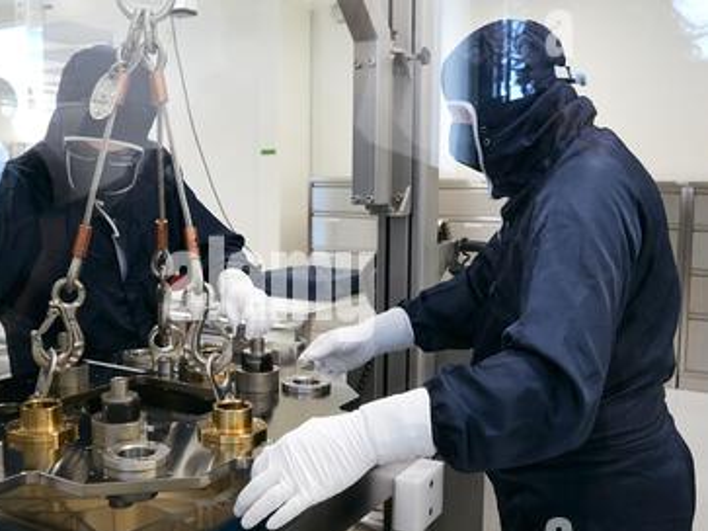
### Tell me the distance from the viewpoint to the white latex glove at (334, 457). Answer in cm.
149 cm

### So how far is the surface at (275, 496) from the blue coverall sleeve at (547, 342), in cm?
40 cm

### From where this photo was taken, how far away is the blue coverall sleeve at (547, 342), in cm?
146 cm

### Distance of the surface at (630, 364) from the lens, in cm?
173 cm

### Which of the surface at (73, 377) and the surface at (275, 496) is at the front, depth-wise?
The surface at (275, 496)

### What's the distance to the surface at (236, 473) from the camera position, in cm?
152 cm

